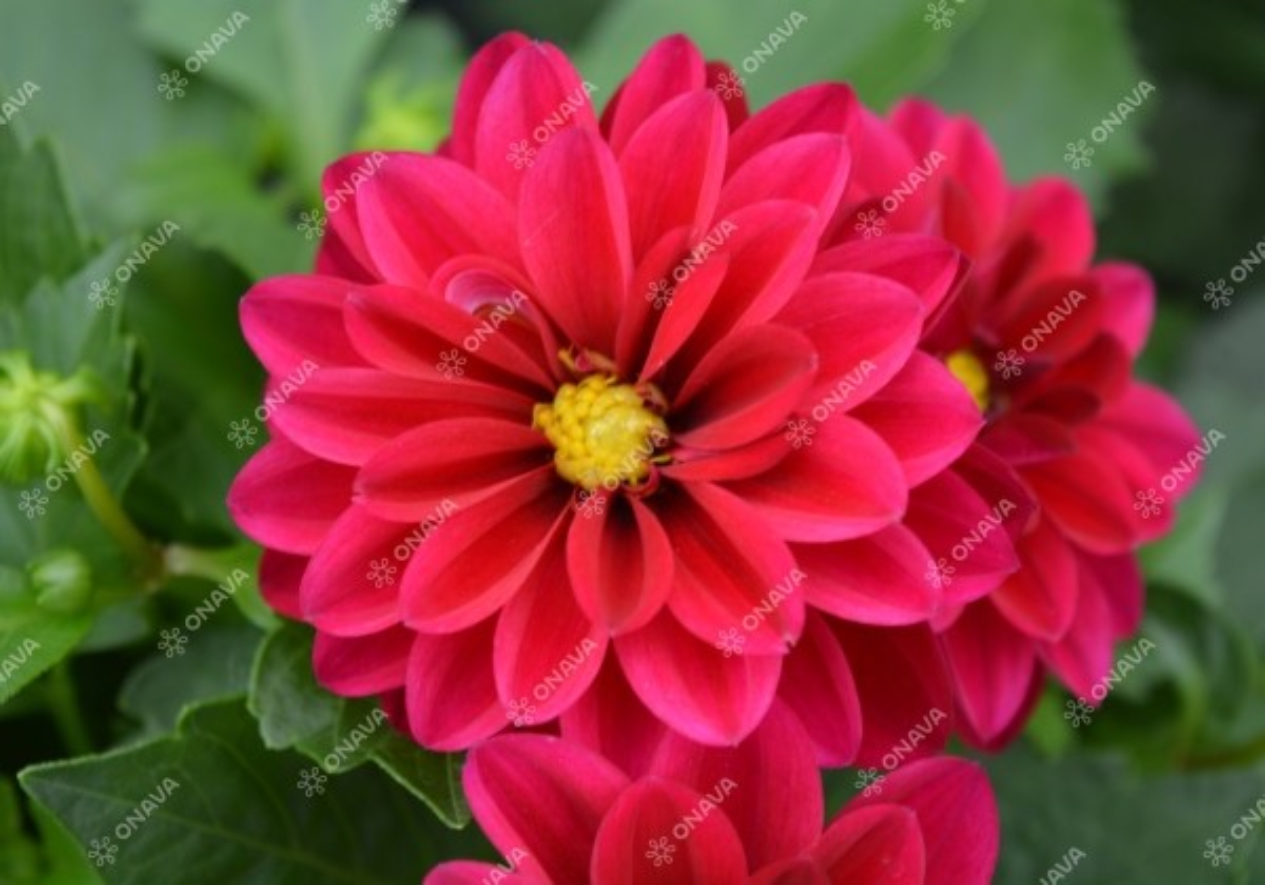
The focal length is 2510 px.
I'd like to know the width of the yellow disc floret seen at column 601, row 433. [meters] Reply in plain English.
0.02 m wide.
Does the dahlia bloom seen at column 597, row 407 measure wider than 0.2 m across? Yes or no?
No.
